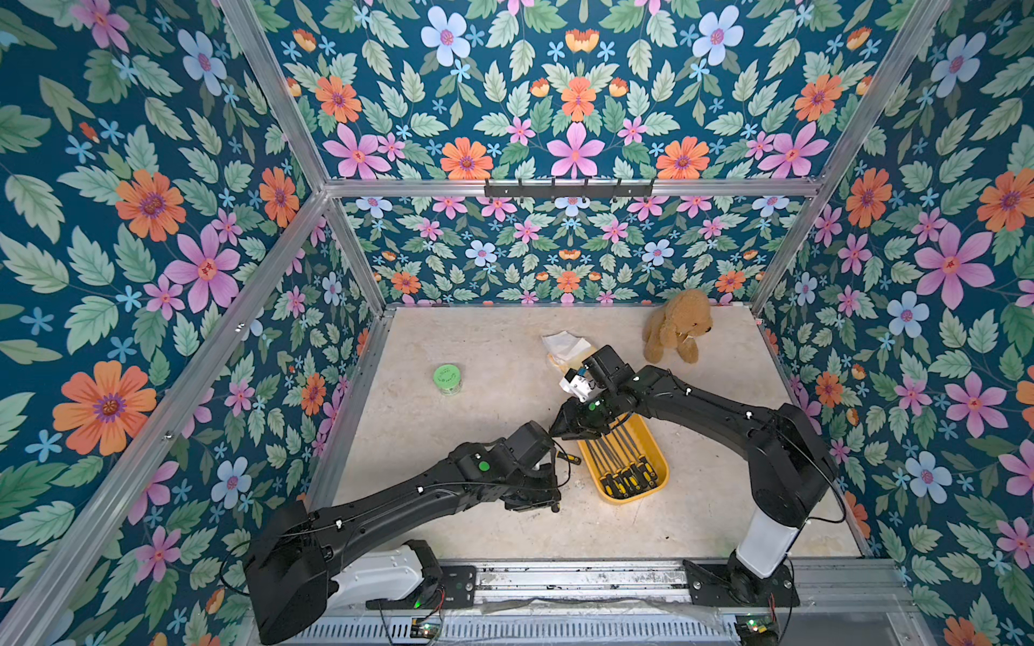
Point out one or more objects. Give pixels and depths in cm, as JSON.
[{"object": "yellow plastic storage box", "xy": [654, 458], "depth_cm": 88.5}, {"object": "file tool one", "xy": [647, 469], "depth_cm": 88.7}, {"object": "file tool six", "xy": [615, 478], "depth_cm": 87.7}, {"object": "file tool three", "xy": [628, 467], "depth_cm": 89.4}, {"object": "file tool four", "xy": [629, 475], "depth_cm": 87.1}, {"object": "file tool eight", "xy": [575, 461], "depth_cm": 90.1}]
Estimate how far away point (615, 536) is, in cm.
81.9
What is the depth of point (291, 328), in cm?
87.9
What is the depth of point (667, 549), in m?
0.81
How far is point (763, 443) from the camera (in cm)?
47.6
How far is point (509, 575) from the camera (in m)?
0.77
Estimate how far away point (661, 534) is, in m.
0.82
